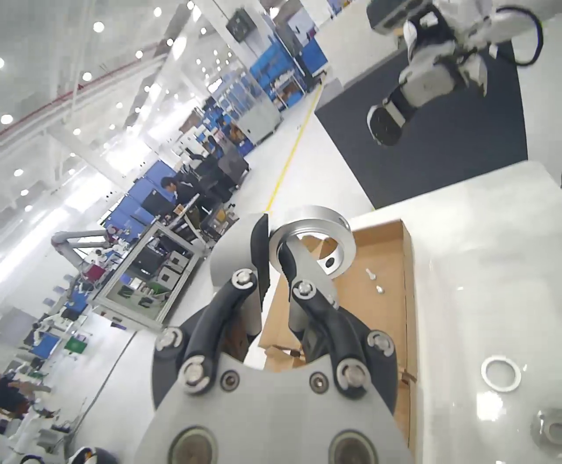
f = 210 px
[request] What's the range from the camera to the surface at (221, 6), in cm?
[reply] About 446.2 centimetres
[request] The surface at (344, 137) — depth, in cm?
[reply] About 105.3 centimetres
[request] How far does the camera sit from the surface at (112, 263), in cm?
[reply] About 282.3 centimetres
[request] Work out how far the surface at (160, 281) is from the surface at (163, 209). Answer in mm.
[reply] About 1035 millimetres
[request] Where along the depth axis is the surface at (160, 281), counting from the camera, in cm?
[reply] About 279.6 centimetres
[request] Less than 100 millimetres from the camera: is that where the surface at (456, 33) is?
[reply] No
